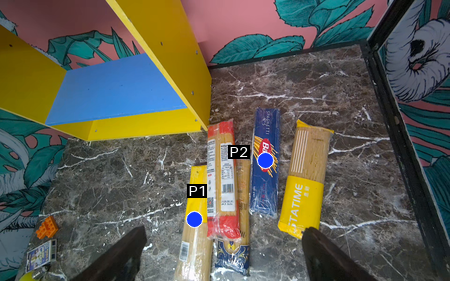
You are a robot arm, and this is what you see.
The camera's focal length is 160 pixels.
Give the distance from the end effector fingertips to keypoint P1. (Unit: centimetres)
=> 34.4
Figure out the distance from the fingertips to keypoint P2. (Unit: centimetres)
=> 32.1
